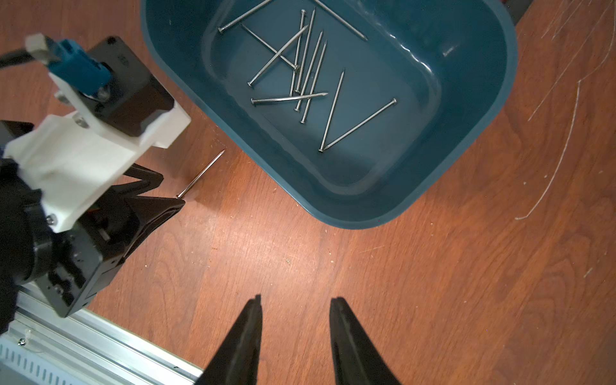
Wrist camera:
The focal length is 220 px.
The aluminium rail @ (83,336) closer than 30 inches to the fingertips? True or false? Answer: True
Lateral shift needed to align the end effector with the teal storage box @ (493,99)? A rough figure will do. Spell it out. Answer: Right by four inches
What distance separates the teal storage box @ (493,99) from the camera? A rough figure will do. Spell it out. Answer: Five inches
